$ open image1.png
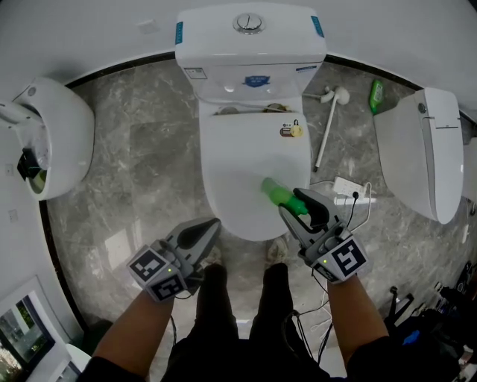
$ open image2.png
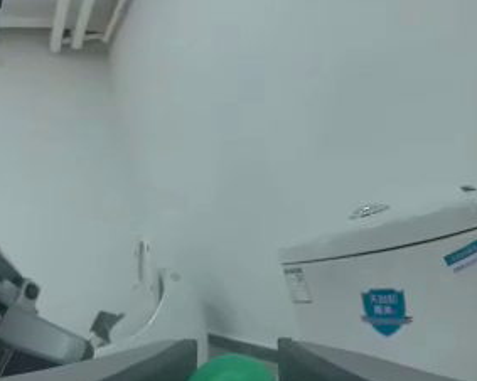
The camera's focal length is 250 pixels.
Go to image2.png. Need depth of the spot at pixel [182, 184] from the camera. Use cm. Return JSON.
{"estimate_cm": 147}
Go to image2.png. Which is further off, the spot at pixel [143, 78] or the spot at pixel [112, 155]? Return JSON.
{"estimate": "spot at pixel [112, 155]"}
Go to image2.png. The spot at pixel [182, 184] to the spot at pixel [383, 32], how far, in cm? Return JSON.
{"estimate_cm": 120}
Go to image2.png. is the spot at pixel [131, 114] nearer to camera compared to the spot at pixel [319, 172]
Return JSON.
{"estimate": false}
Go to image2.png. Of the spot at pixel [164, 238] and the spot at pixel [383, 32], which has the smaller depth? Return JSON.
{"estimate": "spot at pixel [383, 32]"}
